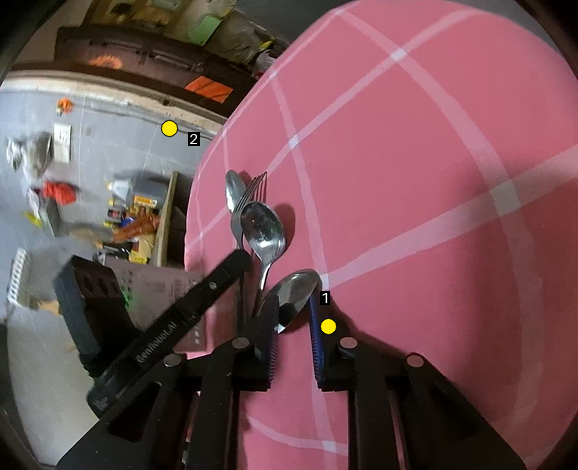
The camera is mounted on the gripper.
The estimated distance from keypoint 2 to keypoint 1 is 710 millimeters.
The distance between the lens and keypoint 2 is 542 millimeters.
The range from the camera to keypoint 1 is 92 millimeters.
